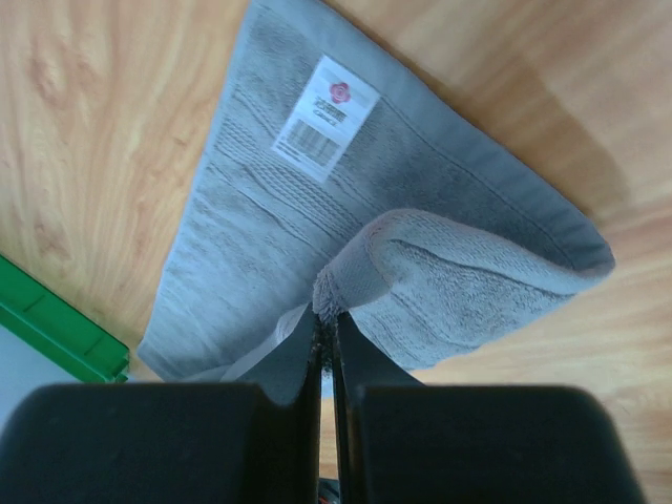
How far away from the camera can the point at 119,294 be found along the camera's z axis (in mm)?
542

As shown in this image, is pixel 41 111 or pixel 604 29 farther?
pixel 41 111

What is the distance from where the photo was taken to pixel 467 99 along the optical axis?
0.160 m

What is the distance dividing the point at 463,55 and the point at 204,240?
0.800ft

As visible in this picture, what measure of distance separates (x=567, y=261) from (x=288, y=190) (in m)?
0.151

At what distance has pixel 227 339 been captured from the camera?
0.438 meters

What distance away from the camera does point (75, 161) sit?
347 millimetres

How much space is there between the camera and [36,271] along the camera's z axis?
0.668 metres

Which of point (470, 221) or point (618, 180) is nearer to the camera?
point (618, 180)

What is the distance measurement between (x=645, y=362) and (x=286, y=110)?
22.4 centimetres

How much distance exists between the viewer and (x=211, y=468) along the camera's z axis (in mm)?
30

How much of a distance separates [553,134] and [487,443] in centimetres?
15.4

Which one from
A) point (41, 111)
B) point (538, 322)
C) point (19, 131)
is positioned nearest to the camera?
point (538, 322)

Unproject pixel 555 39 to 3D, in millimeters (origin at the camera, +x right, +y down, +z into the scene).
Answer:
(75, -70, 134)

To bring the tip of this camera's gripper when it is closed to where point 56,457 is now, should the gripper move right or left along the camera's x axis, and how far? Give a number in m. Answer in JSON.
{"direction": "left", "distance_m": 0.020}

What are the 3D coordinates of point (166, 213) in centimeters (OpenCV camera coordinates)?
(-13.6, -3.0, 33.4)

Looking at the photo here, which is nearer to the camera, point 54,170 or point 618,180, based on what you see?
point 618,180

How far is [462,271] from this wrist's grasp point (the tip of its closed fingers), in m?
0.070

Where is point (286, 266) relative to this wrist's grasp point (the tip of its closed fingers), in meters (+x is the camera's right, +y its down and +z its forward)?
(-0.032, -0.009, 0.147)

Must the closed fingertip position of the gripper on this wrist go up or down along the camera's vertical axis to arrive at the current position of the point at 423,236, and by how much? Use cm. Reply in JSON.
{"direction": "up", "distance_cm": 2.6}

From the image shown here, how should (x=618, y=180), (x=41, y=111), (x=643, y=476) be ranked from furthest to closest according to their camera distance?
(x=41, y=111), (x=643, y=476), (x=618, y=180)

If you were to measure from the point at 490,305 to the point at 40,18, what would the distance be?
308mm

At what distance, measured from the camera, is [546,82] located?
14.3 cm

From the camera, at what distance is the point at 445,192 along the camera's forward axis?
19.4 cm

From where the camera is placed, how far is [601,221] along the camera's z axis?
16.8 cm

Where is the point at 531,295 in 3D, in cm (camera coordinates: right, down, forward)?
(8.8, 2.0, 17.8)

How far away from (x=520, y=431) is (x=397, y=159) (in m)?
0.174
